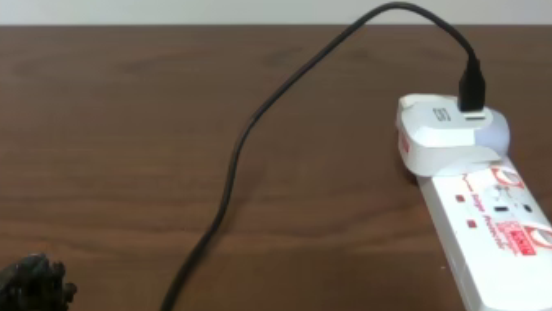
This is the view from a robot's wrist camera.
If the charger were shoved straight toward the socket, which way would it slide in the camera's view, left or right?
right
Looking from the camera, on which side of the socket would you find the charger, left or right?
left
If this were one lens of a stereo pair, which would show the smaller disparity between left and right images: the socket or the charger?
the charger
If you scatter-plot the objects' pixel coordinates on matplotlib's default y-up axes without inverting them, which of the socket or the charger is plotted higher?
the socket
